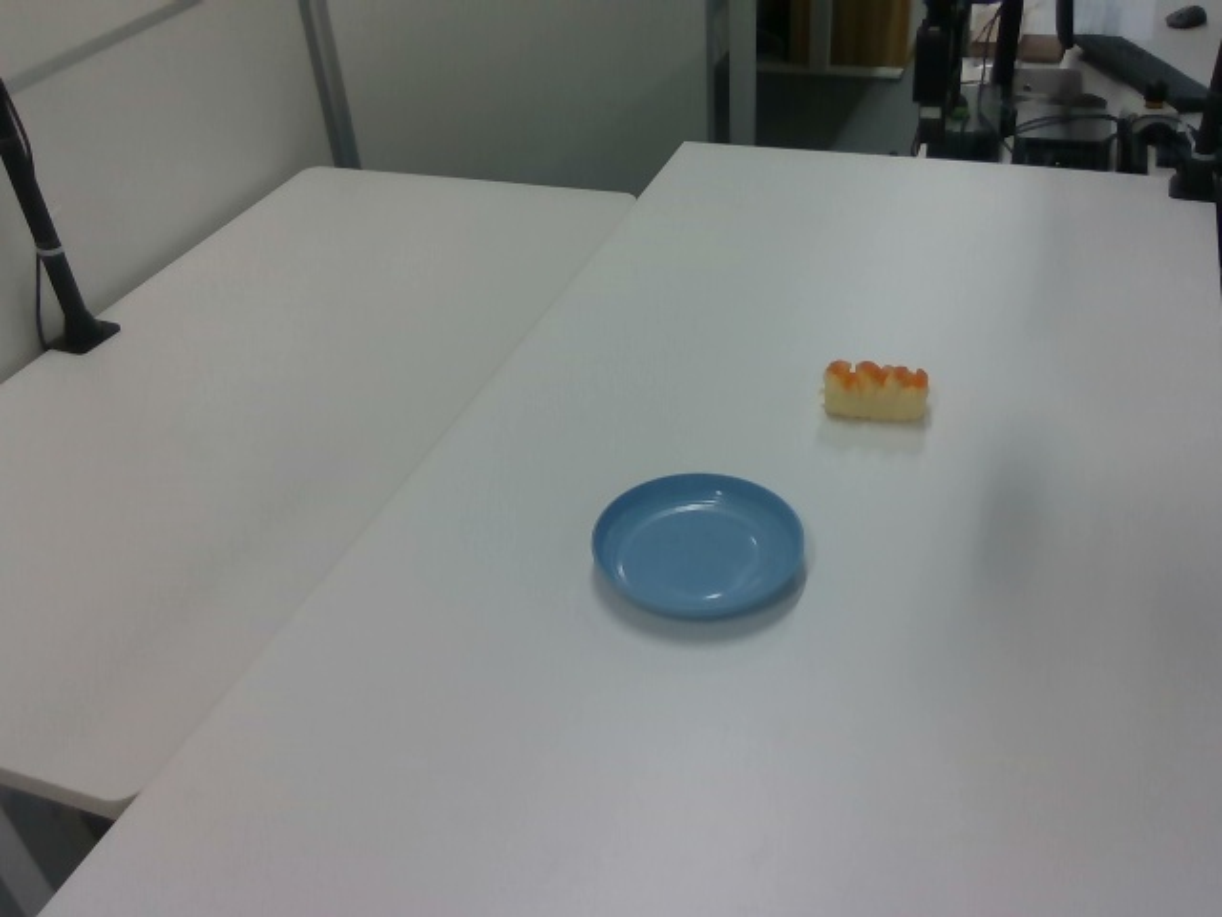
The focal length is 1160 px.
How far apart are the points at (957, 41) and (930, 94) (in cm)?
5.5
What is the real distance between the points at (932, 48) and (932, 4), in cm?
4.0
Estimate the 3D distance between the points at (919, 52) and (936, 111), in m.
0.058
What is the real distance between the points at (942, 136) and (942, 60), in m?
0.077
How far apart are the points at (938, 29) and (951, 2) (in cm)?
2.5
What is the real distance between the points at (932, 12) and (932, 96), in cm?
6.7
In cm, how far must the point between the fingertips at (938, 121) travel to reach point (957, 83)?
4.8
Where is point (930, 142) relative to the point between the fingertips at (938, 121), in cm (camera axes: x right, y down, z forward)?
-1.7, 2.9, -3.6
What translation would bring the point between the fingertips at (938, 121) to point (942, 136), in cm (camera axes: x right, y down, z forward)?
-0.9, 2.5, -4.3
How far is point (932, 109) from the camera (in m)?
0.981
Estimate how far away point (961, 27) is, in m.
0.968
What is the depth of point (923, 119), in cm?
98.9
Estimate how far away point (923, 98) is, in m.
0.961
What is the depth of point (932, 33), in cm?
93.4
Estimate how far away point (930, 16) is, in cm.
95.4
